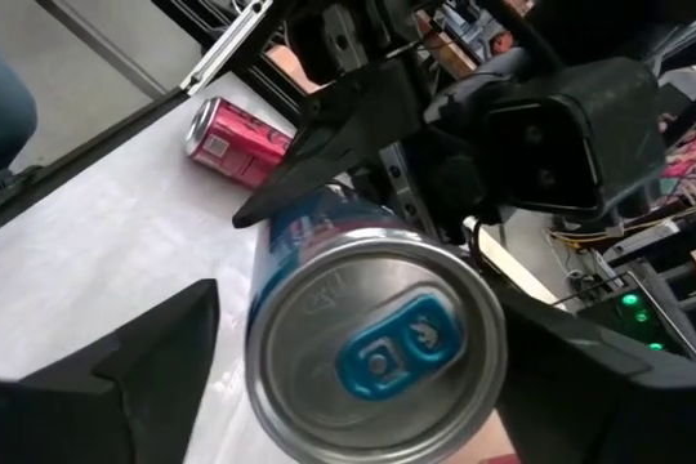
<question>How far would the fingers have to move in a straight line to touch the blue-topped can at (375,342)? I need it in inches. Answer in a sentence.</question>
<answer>From the fingertips, the distance to the blue-topped can at (375,342) comes to 1.2 in.</answer>
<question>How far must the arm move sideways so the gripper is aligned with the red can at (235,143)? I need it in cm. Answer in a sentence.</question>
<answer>The left/right gap between the gripper fingers and the red can at (235,143) measures 6.5 cm left.</answer>
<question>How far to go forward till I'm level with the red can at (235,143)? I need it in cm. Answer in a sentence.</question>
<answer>Only counting the approach direction, the red can at (235,143) is forward of the fingertip plane by 29.8 cm.</answer>
